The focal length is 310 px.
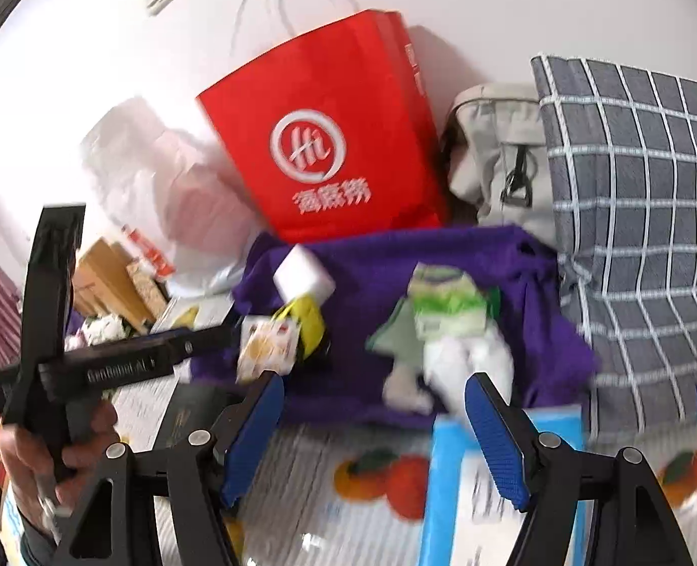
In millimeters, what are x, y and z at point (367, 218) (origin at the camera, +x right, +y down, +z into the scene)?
(21, -74, 352)

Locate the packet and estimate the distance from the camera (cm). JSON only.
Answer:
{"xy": [267, 346], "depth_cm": 28.1}

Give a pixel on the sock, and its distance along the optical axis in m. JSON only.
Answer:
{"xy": [469, 356], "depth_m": 0.159}

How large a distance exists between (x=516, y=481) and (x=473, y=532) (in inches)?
3.46

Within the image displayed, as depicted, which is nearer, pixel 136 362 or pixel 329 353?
pixel 136 362

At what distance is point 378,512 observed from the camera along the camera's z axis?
0.179 meters

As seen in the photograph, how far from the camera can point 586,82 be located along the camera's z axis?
15.1 centimetres

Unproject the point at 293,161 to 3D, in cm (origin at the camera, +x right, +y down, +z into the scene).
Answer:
(-6.3, -13.6, 32.7)

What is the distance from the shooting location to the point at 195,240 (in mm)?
379

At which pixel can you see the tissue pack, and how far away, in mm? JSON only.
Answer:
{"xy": [449, 305], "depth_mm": 222}

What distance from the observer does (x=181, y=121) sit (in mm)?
438

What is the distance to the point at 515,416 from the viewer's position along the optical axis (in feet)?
0.252

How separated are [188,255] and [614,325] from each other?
1.579 feet

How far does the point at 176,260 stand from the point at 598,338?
18.74 inches

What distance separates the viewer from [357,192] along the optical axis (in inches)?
13.06

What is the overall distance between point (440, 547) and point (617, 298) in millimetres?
242

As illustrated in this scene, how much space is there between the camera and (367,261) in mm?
365

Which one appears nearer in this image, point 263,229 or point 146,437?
point 146,437

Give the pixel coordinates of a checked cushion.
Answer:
[645, 230]

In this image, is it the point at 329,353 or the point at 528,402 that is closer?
the point at 528,402

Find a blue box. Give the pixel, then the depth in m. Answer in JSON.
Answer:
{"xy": [469, 507], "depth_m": 0.118}

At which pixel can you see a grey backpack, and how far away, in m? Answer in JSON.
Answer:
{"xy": [499, 154], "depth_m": 0.265}

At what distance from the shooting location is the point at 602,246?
0.623ft
